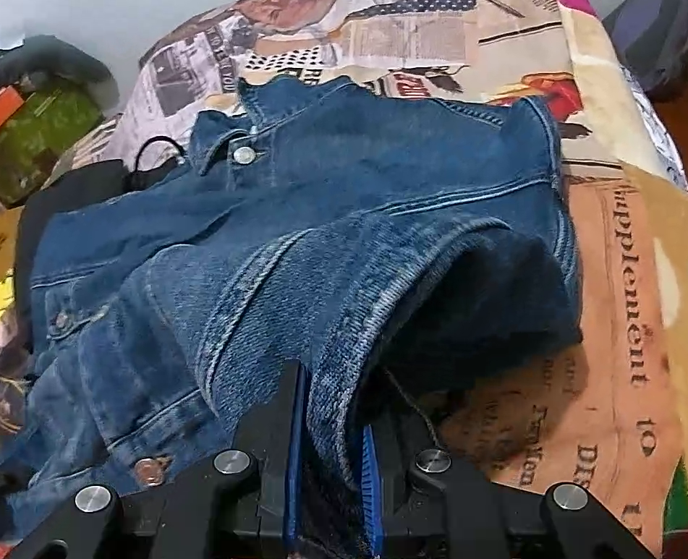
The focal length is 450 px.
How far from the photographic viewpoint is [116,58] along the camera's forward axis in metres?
1.452

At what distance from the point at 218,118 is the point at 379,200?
245 millimetres

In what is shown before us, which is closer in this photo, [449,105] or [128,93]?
[449,105]

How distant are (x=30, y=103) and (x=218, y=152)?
4.860 ft

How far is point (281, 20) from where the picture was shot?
0.656 meters

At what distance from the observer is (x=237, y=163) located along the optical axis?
1.214 ft

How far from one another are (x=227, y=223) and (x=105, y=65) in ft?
5.452

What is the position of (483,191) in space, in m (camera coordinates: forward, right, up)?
(0.244, 0.081, 0.050)

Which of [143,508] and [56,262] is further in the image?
[56,262]

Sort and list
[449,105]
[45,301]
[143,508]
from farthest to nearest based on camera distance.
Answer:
[45,301], [449,105], [143,508]

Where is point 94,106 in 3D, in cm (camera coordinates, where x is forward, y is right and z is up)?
(158.8, -106.5, 74.1)

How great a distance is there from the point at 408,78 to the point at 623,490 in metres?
0.509

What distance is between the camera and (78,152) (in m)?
1.057

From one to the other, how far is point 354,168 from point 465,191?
91mm

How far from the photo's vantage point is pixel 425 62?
55.3 centimetres

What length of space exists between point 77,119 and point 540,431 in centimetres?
190.4

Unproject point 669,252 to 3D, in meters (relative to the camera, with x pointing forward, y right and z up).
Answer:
(0.222, 0.203, 0.015)

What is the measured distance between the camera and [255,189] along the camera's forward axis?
13.65 inches

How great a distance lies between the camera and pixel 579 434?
0.550 feet

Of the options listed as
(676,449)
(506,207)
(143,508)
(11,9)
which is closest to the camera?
(143,508)

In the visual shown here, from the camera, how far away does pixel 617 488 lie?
15.0cm

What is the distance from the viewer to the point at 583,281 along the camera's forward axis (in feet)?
0.720

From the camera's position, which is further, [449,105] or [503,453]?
[449,105]
